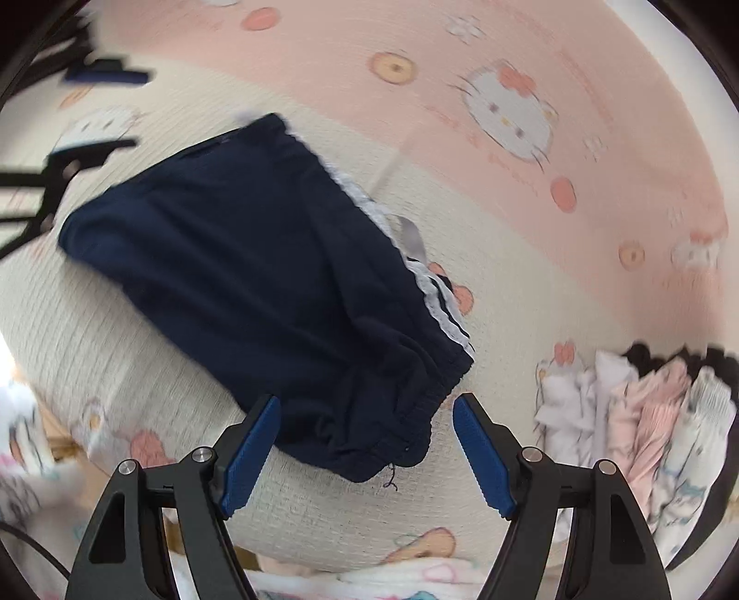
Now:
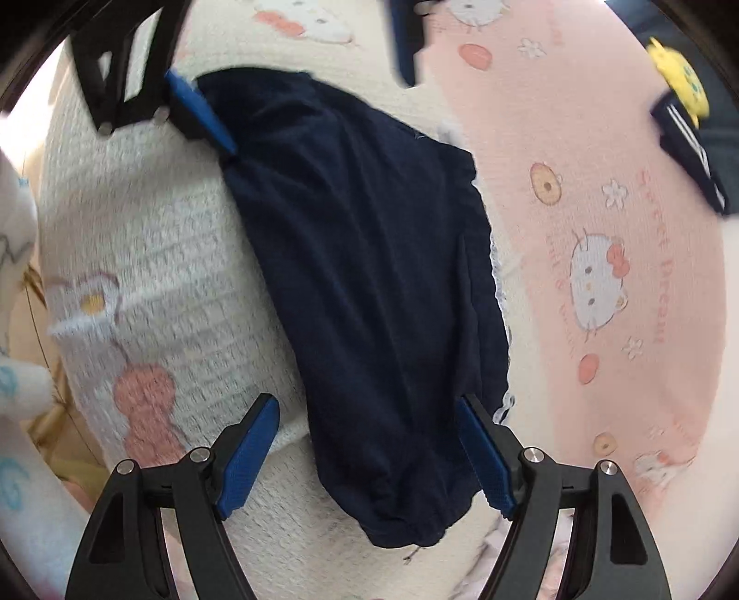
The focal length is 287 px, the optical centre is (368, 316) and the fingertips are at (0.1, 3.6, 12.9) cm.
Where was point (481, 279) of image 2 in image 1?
[334, 199]
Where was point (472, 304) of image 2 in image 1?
[335, 229]
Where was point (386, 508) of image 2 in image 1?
[337, 445]
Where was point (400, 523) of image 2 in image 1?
[356, 453]
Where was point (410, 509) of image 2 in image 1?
[358, 438]
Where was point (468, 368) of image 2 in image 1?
[357, 288]
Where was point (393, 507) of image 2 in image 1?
[342, 441]
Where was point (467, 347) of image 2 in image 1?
[342, 273]
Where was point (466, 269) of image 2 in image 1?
[314, 205]
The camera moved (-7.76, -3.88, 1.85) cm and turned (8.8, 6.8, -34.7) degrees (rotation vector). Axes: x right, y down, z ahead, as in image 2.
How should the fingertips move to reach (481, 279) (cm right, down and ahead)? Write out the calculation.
Same point in image 1: (334, 199)
Lens distortion: small
With the camera's turn undone = (334, 199) rotated by (-8.8, -6.8, 34.7) degrees = (361, 236)
Parallax in x = 361 - 481 = -120 px
Pixels from centre = 361 - 368 = -7 px
Depth = (focal length * move right - pixels from centre * move ahead) / parallax = (287 * (-7.76) - (-7) * 1.85) / (-120) = (-2227.12 - (-12.95)) / (-120) = -2214.17 / (-120) = 18.5 cm
Right of the camera: about 7.7 cm
Down from the camera: about -2.6 cm
From the fingertips = (right, down, depth) - fingertips = (7.7, -2.6, 18.5) - (0.1, 3.6, 12.9) = (7.6, -6.2, 5.6) cm
Between the fingers? no
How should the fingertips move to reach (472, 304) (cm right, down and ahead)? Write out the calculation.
Same point in image 1: (335, 229)
Lens distortion: small
With the camera's turn undone = (335, 229) rotated by (-8.8, -6.8, 34.7) degrees = (345, 259)
Parallax in x = 345 - 472 = -127 px
Pixels from centre = 345 - 368 = -23 px
Depth = (focal length * move right - pixels from centre * move ahead) / parallax = (287 * (-7.76) - (-23) * 1.85) / (-127) = (-2227.12 - (-42.55)) / (-127) = -2184.57 / (-127) = 17.2 cm
Right of the camera: about 6.5 cm
Down from the camera: about -0.8 cm
From the fingertips = (right, down, depth) - fingertips = (6.5, -0.8, 17.2) - (0.1, 3.6, 12.9) = (6.4, -4.4, 4.3) cm
Between the fingers? no
